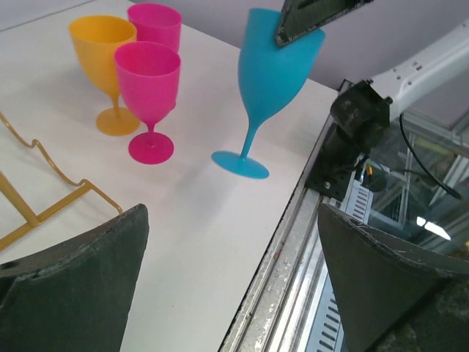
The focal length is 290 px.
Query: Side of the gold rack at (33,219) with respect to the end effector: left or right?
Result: Left.
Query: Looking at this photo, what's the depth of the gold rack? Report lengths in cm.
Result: Approximately 31.3 centimetres.
